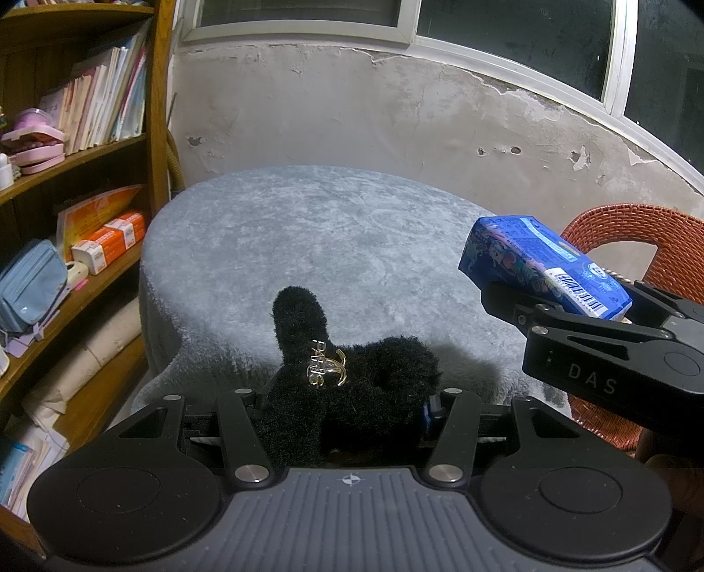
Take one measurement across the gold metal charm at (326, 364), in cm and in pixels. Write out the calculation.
Physical span ≈ 1.4 cm
Endpoints: (309, 361), (345, 369)
Apparent span = √((345 - 309)² + (369 - 361)²) = 37 px
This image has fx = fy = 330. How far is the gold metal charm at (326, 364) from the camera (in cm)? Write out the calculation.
Distance = focal length · physical span / apparent span = 330 · 1.4 / 37 = 12.5 cm
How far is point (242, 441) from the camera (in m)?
0.072
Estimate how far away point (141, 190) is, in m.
0.715
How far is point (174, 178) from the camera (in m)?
1.092
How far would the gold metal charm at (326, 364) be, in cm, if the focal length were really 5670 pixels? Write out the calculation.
Distance = focal length · physical span / apparent span = 5670 · 1.4 / 37 = 214.5 cm
